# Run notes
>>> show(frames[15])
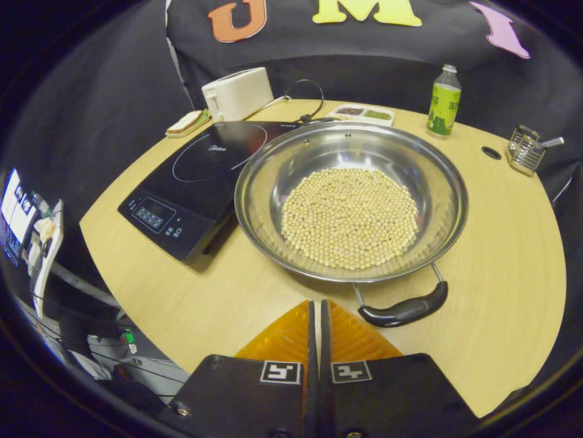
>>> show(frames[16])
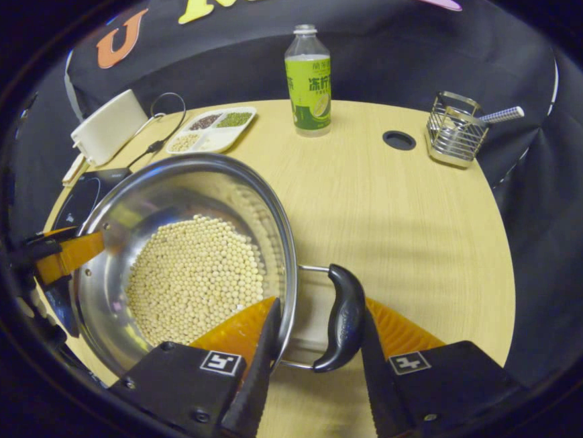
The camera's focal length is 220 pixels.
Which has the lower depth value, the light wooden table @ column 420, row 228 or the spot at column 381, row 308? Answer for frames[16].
That would be the spot at column 381, row 308.

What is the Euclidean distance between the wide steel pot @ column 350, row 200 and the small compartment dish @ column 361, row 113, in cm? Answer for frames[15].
It's about 35.3 centimetres.

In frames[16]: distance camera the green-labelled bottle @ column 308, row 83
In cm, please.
Maybe 24.1 centimetres.

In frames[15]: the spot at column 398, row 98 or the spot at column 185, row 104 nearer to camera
The spot at column 398, row 98 is nearer the lens.

